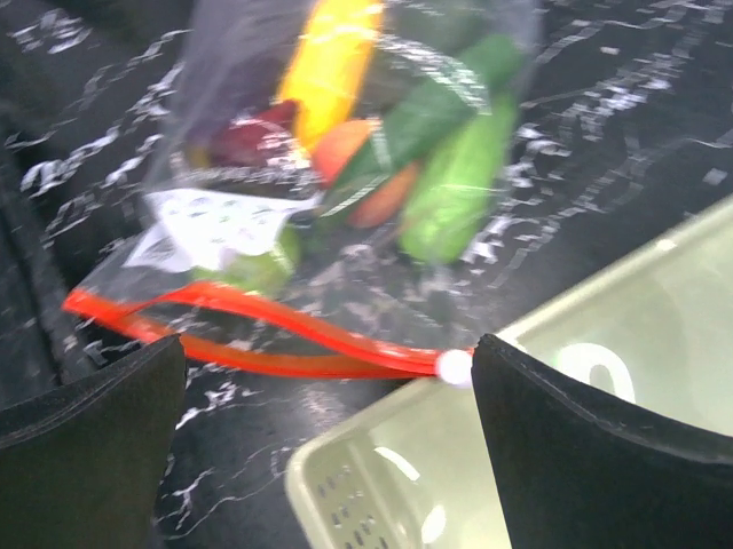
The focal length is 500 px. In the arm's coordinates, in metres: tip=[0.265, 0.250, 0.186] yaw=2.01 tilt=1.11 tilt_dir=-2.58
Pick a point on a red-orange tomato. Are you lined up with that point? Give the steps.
Red-orange tomato: pixel (345, 137)
Where the gripper would land if lowered vertically: (366, 358)
Error right in the image ≈ -0.014 m
Error up in the image ≈ 0.123 m
Image right, in the arm's axes = (cos(yaw), sin(yaw)) = (cos(2.01), sin(2.01)) = (-0.425, 0.905)
Image up, in the arm's axes = (-sin(yaw), cos(yaw)) = (-0.905, -0.425)
Move = error right × image right + error up × image up = -0.014 × (-0.425, 0.905) + 0.123 × (-0.905, -0.425) = (-0.105, -0.065) m
New position = tip + move = (0.265, 0.250) + (-0.105, -0.065) = (0.160, 0.185) m
Length of the move = √((-0.105)² + (-0.065)²) = 0.123 m
Lined up (within 0.02 m)? 0.123 ≥ 0.02, so no
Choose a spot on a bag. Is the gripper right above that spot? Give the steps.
Bag: pixel (321, 191)
Where the gripper would land if lowered vertically: (366, 358)
Error right in the image ≈ -0.024 m
Error up in the image ≈ 0.087 m
Image right, in the arm's axes = (cos(yaw), sin(yaw)) = (cos(2.01), sin(2.01)) = (-0.425, 0.905)
Image up, in the arm's axes = (-sin(yaw), cos(yaw)) = (-0.905, -0.425)
Move = error right × image right + error up × image up = -0.024 × (-0.425, 0.905) + 0.087 × (-0.905, -0.425) = (-0.069, -0.059) m
New position = tip + move = (0.265, 0.250) + (-0.069, -0.059) = (0.196, 0.191) m
Length of the move = √((-0.069)² + (-0.059)²) = 0.091 m
Lined up (within 0.02 m)? 0.091 ≥ 0.02, so no
